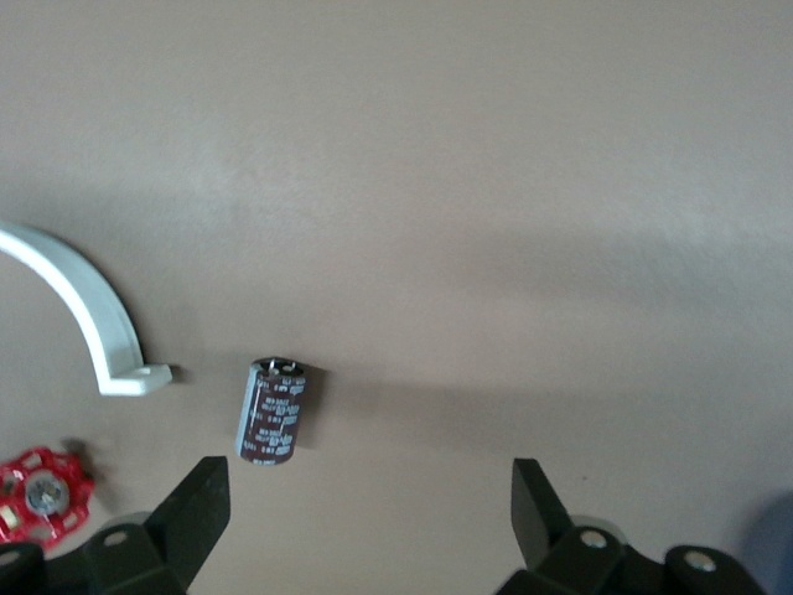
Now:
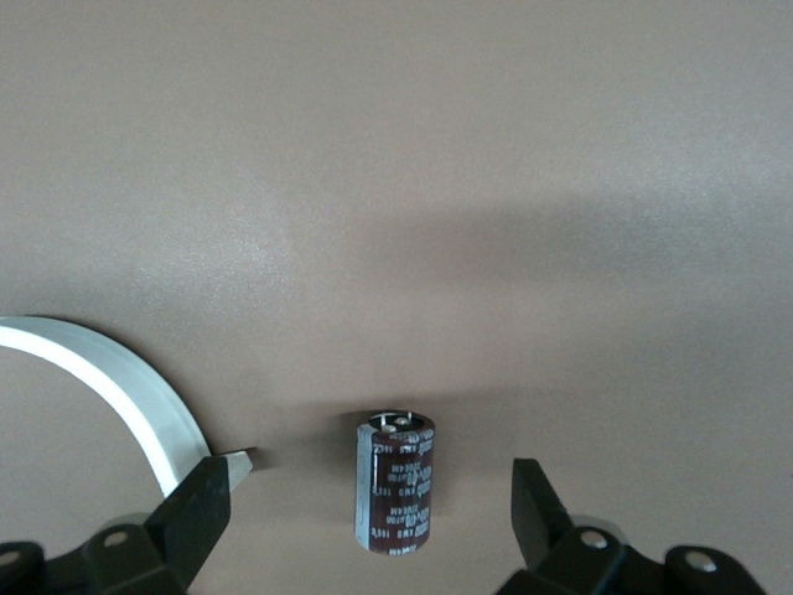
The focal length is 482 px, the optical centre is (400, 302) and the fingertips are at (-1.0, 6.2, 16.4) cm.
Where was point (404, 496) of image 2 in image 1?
[272, 422]
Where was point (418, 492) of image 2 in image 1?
[283, 422]
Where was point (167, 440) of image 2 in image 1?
[110, 345]
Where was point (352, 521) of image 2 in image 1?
[235, 433]
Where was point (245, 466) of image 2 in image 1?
[166, 377]
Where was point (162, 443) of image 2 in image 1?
[105, 346]
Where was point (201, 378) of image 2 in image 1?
[146, 302]
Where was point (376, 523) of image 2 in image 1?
[247, 438]
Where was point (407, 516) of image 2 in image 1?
[271, 437]
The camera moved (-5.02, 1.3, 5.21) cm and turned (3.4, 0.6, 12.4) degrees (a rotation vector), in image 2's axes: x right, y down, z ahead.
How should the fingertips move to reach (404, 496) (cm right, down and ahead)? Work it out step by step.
Match in image 1: (272, 422)
Lens distortion: small
Corrected for the turn = (272, 422) rotated by (-3.4, -0.6, -12.4) degrees = (297, 479)
Parallax in x = 297 − 404 = -107 px
Pixels from centre = 297 − 400 = -103 px
Depth = (focal length × move right − pixels from centre × move ahead) ÷ parallax = (482 × (-5.02) − (-103) × 5.21) ÷ (-107) = (-2419.64 − (-536.63)) ÷ (-107) = -1883.01 ÷ (-107) = 17.6 cm
Right of the camera = (x − centre x) × depth ÷ focal length = (404 − 400) × 17.6 ÷ 482 = 0.1 cm
Down from the camera = (y − centre y) × depth ÷ focal length = (496 − 302) × 17.6 ÷ 482 = 7.1 cm
From the fingertips = (right, down, depth) − fingertips = (0.1, 7.1, 17.6) − (-1.0, 6.2, 16.4) = (1.1, 0.9, 1.2) cm
If I closed now, would that point be between the fingertips? maybe
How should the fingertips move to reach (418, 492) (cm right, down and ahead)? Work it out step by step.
Match in image 1: (283, 422)
Lens distortion: small
Corrected for the turn = (283, 422) rotated by (-3.4, -0.6, -12.4) degrees = (308, 477)
Parallax in x = 308 − 418 = -110 px
Pixels from centre = 308 − 400 = -92 px
Depth = (focal length × move right − pixels from centre × move ahead) ÷ parallax = (482 × (-5.02) − (-92) × 5.21) ÷ (-110) = (-2419.64 − (-479.32)) ÷ (-110) = -1940.32 ÷ (-110) = 17.6 cm
Right of the camera = (x − centre x) × depth ÷ focal length = (418 − 400) × 17.6 ÷ 482 = 0.7 cm
Down from the camera = (y − centre y) × depth ÷ focal length = (492 − 302) × 17.6 ÷ 482 = 6.9 cm
From the fingertips = (right, down, depth) − fingertips = (0.7, 6.9, 17.6) − (-1.0, 6.2, 16.4) = (1.7, 0.7, 1.2) cm
If I closed now, would that point be between the fingertips? maybe
